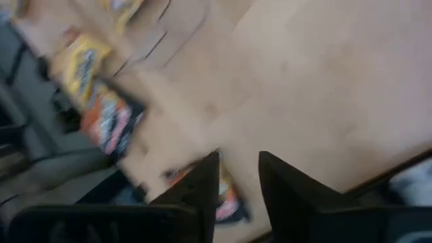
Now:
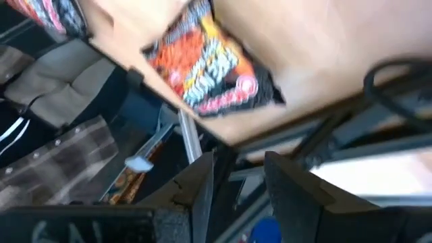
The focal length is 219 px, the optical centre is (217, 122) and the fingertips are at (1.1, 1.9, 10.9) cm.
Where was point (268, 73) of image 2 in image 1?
[243, 200]
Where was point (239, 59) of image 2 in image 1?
[229, 189]
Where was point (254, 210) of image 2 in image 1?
out of view
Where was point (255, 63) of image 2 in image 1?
[237, 193]
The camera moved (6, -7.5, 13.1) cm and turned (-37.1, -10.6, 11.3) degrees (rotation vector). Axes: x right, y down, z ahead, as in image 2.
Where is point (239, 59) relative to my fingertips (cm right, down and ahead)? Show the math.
Match in image 1: (229, 189)
Lens distortion: small
Corrected for the turn = (229, 189) rotated by (37.1, 10.6, -11.3) degrees = (271, 34)
Shift in x = 271 − 239 = 32 px
Pixels from centre = 271 − 217 = 54 px
Depth = (focal length × move right − pixels from centre × move ahead) / shift = (219 × 6 − 54 × 13.1) / 32 = (1314 − 707.4) / 32 = 606.6 / 32 = 19.0 cm
Right of the camera = (x − centre x) × depth / focal length = (239 − 217) × 19.0 / 219 = 1.9 cm
Down from the camera = (y − centre y) × depth / focal length = (59 − 122) × 19.0 / 219 = -5.5 cm
Offset = (right, down, depth) − fingertips = (1.9, -5.5, 19.0) − (1.1, 1.9, 10.9) = (0.8, -7.4, 8.1) cm
If I closed now, would that point be between the fingertips? no
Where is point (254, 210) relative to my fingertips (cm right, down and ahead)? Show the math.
Match in image 1: out of view, so can't triangulate
Depth ≈ 22.2 cm
Right of the camera = (x − centre x) × depth / focal length = (254 − 217) × 22.2 / 219 = 3.8 cm
Down from the camera = (y − centre y) × depth / focal length = (210 − 122) × 22.2 / 219 = 8.9 cm
Offset = (right, down, depth) − fingertips = (3.8, 8.9, 22.2) − (1.1, 1.9, 10.9) = (2.7, 7.0, 11.3) cm
If I closed now, would that point be between the fingertips? no
